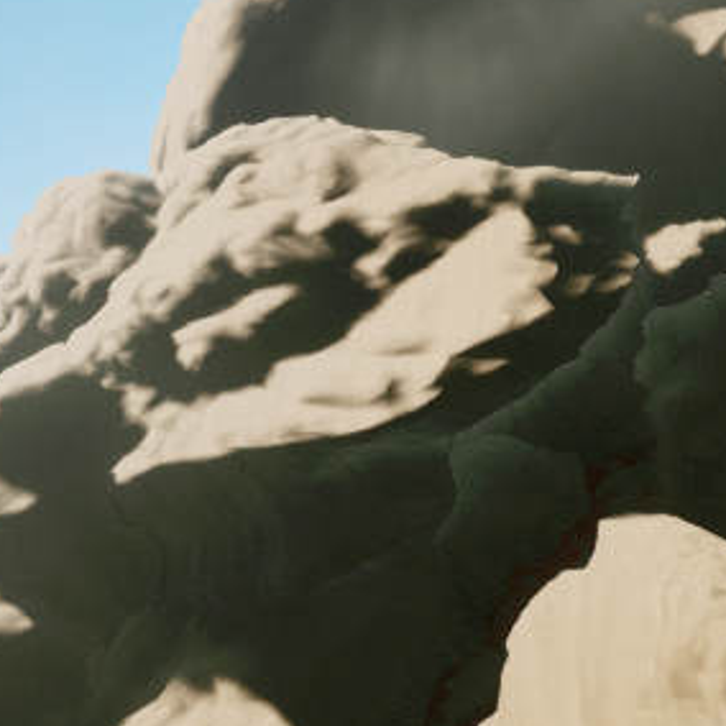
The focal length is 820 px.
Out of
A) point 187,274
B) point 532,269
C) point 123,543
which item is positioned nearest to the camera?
point 532,269

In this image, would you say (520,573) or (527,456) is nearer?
(520,573)

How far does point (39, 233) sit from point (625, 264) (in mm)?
33677

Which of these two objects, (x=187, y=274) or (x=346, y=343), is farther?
(x=187, y=274)

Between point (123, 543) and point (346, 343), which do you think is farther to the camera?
point (123, 543)

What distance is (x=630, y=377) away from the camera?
51.7 meters

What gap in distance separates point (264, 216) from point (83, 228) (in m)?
14.0

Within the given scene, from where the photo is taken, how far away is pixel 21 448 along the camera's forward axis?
37452 millimetres

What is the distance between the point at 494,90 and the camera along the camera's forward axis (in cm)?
7335

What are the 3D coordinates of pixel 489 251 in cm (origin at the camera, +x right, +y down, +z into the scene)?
(449, -392, 2770)

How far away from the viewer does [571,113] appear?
221 ft

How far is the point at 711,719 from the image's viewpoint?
13.7m

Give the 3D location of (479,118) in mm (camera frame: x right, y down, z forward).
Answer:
(11125, -23032, 74034)

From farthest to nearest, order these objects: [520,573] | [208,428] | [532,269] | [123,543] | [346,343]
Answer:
[520,573] → [123,543] → [208,428] → [346,343] → [532,269]

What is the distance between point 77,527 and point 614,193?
25153 mm

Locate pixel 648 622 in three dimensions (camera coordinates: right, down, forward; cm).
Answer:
(557, 495, 1568)

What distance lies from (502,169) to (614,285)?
713 centimetres

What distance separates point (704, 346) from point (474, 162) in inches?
534

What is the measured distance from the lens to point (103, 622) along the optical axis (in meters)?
36.8

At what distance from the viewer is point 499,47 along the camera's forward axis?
7386 centimetres

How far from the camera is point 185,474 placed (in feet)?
108

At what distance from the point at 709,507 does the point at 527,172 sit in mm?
15079

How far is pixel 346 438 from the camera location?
27.3 meters
